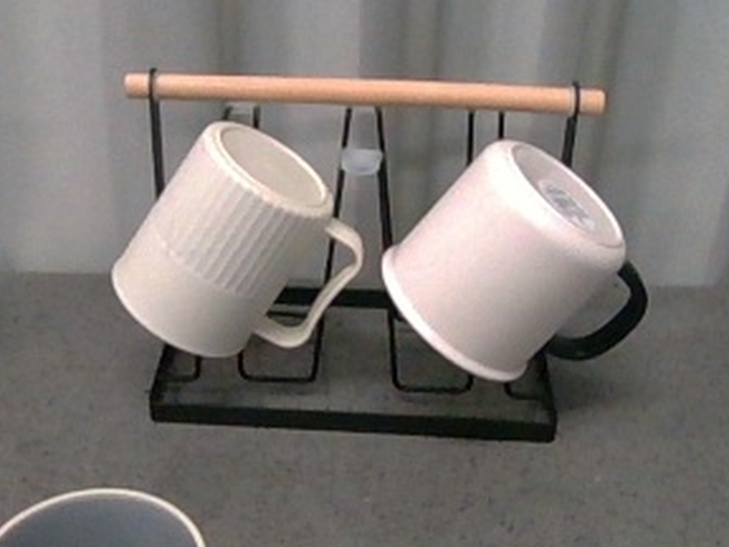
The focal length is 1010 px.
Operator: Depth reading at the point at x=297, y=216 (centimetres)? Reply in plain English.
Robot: The distance between the camera and the point at x=297, y=216 comes out to 48.2 centimetres.
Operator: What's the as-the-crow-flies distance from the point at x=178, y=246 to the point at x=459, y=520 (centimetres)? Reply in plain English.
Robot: The distance from the point at x=178, y=246 to the point at x=459, y=520 is 19.3 centimetres.
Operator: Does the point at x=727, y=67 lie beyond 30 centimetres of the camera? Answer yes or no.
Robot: Yes
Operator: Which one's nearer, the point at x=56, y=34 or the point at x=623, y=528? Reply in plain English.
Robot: Comparing how far the point at x=56, y=34 and the point at x=623, y=528 are from the camera, the nearer is the point at x=623, y=528.
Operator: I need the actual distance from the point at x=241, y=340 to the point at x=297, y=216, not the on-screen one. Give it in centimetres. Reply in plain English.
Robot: Going straight from the point at x=241, y=340 to the point at x=297, y=216 covers 8.2 centimetres.
